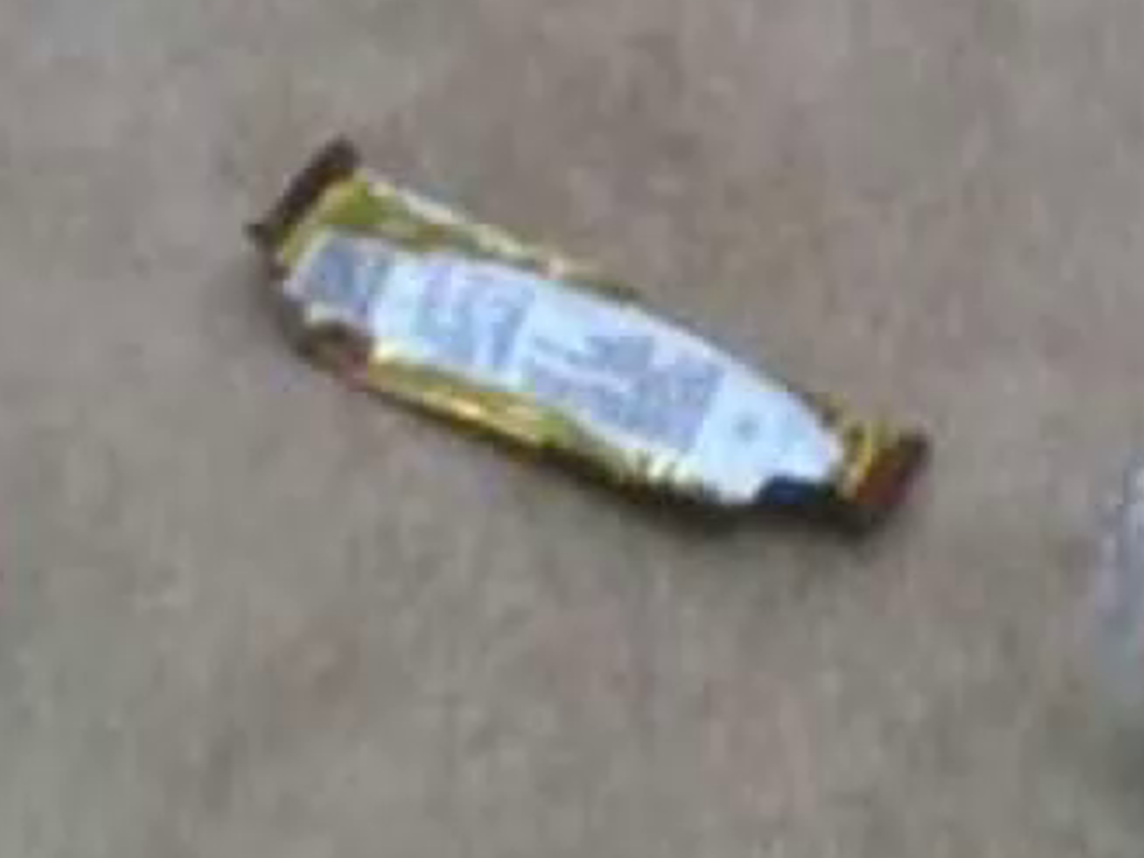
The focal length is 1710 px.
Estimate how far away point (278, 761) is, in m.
0.424
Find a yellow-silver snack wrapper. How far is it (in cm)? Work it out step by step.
Pixel: (575, 376)
Edge pixels: (263, 221), (873, 527)
Apparent size = sqrt((873 - 263)^2 + (527 - 221)^2) = 682 px
Physical size: about 20.5 cm
Depth = focal length * physical size / apparent size = 1710 * 20.5 / 682 = 51.4 cm
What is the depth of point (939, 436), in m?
0.502
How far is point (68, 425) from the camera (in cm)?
49.6
